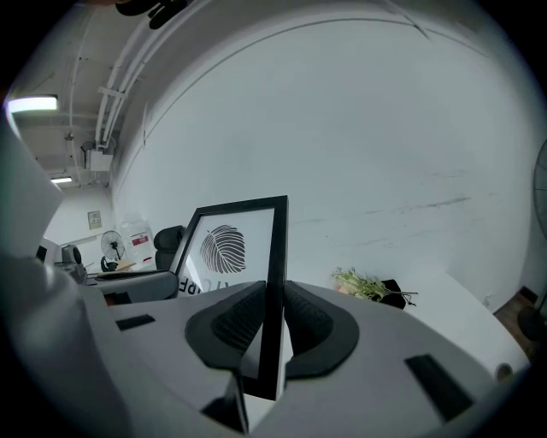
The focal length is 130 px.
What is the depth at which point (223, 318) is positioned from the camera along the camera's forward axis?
56 mm

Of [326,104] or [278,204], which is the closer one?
[278,204]

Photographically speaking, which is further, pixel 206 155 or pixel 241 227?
pixel 206 155

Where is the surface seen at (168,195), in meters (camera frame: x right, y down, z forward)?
(-0.796, -0.169, 0.807)

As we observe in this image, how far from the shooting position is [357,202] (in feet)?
1.329

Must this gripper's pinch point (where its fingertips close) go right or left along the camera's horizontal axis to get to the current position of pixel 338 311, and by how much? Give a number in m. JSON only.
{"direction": "right", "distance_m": 0.042}

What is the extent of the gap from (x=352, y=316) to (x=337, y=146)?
1.625 feet

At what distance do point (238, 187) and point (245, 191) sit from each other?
41 mm

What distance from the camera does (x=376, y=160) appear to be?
0.356m

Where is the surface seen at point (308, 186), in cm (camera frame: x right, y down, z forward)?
(12.6, -11.4, 45.9)

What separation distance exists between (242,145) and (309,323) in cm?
62.7

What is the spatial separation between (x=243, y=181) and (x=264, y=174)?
0.109m

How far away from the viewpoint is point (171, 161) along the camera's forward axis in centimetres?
74.7

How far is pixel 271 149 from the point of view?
1.591 feet

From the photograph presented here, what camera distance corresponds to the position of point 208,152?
23.85 inches

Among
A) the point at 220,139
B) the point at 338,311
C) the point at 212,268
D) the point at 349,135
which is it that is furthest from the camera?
the point at 220,139

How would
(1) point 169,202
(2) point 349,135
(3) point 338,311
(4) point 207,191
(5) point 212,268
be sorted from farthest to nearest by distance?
(1) point 169,202, (4) point 207,191, (2) point 349,135, (5) point 212,268, (3) point 338,311

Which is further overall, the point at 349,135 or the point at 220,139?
the point at 220,139

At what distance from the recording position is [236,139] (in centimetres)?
53.4

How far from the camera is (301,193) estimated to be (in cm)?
47.4

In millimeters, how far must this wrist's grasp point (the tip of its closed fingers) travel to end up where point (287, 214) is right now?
71

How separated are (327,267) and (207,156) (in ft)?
2.603

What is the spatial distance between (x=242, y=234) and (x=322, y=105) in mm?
552

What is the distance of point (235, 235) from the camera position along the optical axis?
0.144 m

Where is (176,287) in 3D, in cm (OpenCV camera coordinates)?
(-12.6, 9.0, 13.0)

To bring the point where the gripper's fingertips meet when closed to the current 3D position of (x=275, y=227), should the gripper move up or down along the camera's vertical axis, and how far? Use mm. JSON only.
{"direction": "up", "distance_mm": 43}

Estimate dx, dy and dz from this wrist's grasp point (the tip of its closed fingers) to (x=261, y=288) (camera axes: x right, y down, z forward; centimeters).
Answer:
(-0.4, 0.5, -0.8)
